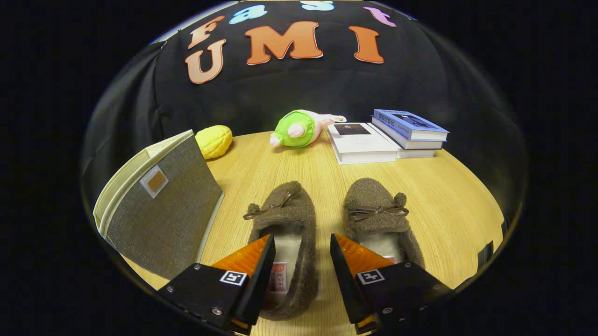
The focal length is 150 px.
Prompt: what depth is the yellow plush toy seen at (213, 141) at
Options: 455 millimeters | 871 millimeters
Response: 455 millimeters

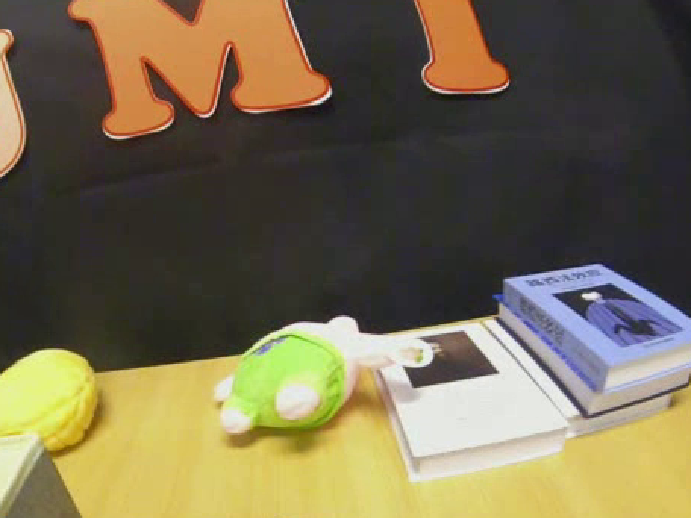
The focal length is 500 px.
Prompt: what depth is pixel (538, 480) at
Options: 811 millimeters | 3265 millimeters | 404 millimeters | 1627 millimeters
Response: 404 millimeters

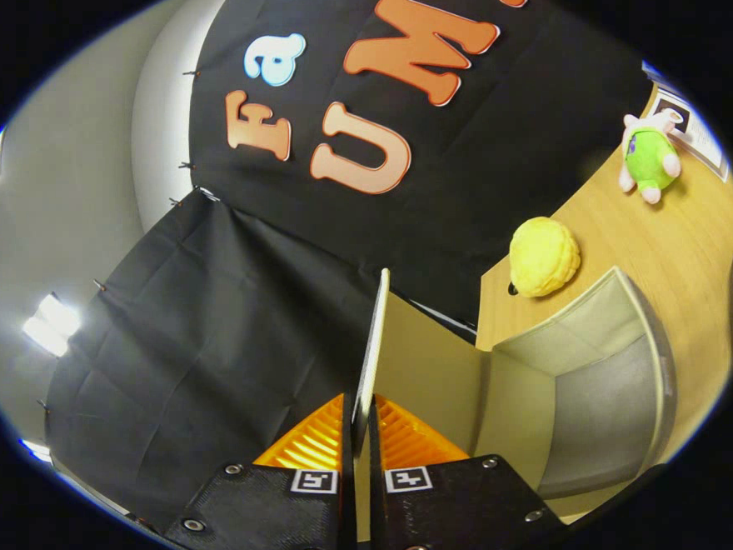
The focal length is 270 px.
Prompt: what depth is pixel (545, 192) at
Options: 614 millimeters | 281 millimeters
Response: 614 millimeters

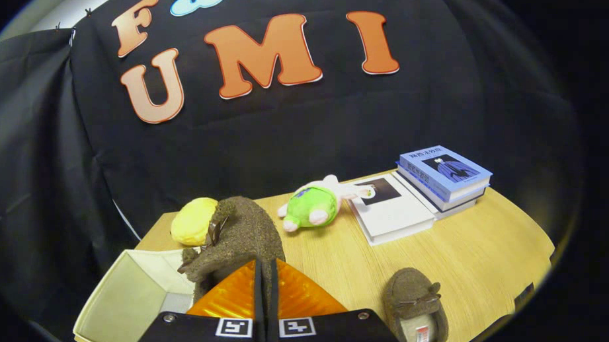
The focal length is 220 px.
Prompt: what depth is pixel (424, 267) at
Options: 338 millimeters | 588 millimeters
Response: 338 millimeters

